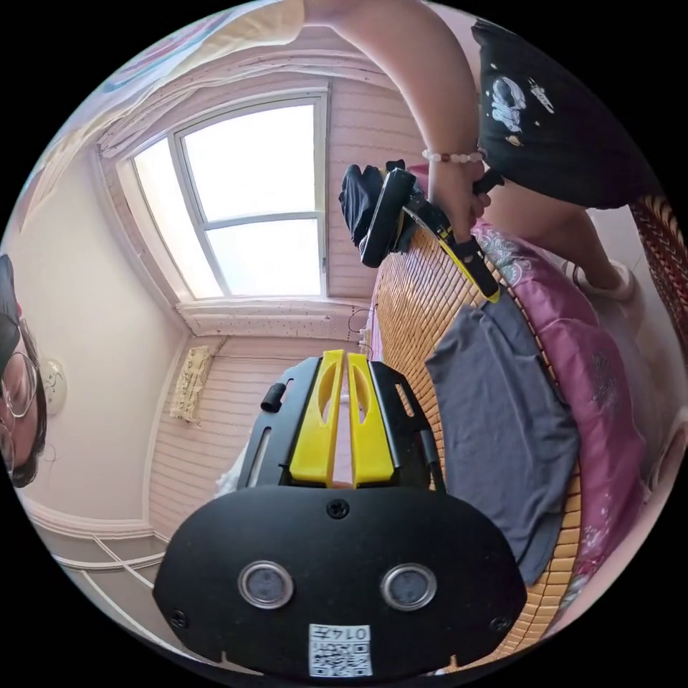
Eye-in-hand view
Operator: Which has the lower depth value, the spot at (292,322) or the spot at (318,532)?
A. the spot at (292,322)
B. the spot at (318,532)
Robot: B
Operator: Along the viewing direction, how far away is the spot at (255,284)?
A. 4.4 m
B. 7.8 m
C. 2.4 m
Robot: C
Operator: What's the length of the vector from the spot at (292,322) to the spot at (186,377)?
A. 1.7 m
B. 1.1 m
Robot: A
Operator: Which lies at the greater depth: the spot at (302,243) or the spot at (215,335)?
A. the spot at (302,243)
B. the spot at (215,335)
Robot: B
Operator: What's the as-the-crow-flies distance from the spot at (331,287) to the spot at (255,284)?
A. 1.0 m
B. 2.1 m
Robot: A
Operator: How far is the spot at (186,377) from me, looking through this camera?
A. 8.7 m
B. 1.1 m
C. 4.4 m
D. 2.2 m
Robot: D
